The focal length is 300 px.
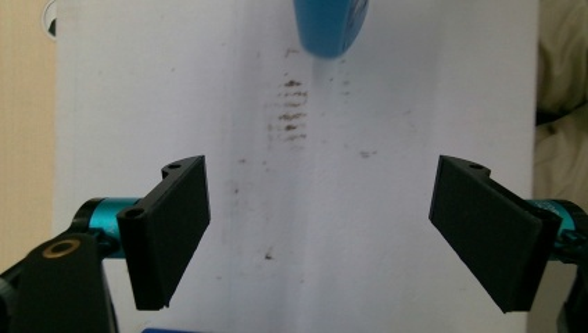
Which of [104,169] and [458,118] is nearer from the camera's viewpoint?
[458,118]

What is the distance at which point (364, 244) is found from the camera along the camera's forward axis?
11.99 inches

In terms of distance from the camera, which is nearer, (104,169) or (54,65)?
(104,169)

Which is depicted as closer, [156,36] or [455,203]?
[455,203]

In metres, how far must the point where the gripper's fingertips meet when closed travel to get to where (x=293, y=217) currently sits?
0.202

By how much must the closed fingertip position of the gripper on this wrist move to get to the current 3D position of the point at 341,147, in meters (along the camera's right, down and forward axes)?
(0.039, -0.027, 0.193)

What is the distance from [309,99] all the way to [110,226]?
0.256m

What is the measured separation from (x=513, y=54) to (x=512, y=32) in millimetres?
22

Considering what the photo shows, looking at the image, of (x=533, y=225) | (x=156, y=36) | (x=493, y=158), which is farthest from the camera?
(x=156, y=36)

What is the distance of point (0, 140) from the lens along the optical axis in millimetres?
356

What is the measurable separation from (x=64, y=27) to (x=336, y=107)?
312 millimetres

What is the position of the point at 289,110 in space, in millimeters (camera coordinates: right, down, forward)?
(-5, -58, 310)

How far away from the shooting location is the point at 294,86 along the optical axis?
310mm

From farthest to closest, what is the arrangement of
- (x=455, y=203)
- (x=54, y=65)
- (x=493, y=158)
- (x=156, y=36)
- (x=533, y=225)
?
(x=54, y=65) > (x=156, y=36) > (x=493, y=158) > (x=455, y=203) > (x=533, y=225)

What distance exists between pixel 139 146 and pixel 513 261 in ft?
1.107

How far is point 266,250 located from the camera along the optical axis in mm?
312

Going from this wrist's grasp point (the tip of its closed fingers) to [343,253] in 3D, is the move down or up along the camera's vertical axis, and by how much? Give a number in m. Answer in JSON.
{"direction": "down", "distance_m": 0.081}

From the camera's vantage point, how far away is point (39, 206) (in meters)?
0.350

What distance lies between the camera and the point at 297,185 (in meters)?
0.310

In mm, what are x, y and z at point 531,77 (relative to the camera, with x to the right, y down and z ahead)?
(232, -88, 292)

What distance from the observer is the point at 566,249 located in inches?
2.76

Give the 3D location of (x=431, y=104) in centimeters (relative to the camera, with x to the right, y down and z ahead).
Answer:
(13.7, -6.2, 29.9)

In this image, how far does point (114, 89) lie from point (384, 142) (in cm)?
29.4

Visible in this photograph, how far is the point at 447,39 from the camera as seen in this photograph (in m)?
0.299

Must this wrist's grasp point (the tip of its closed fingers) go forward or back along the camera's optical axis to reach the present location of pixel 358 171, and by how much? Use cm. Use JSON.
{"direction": "forward", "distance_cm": 19.1}

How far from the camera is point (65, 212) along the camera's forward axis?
332 millimetres

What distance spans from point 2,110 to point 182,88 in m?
0.232
